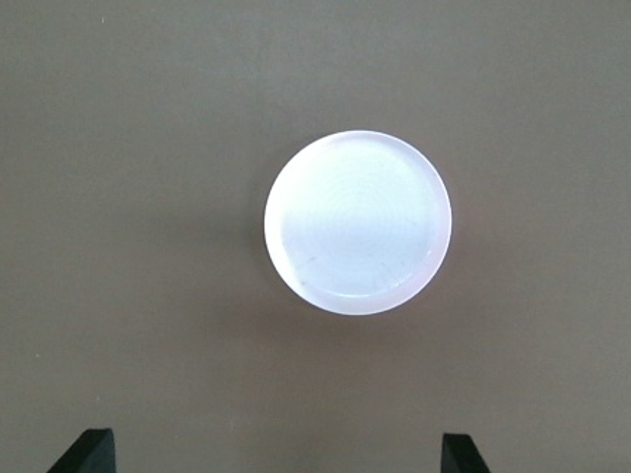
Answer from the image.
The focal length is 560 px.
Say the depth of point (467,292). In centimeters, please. 58.2 centimeters.
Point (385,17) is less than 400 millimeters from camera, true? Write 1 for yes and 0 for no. 0
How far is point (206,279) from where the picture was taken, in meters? 0.576 meters.
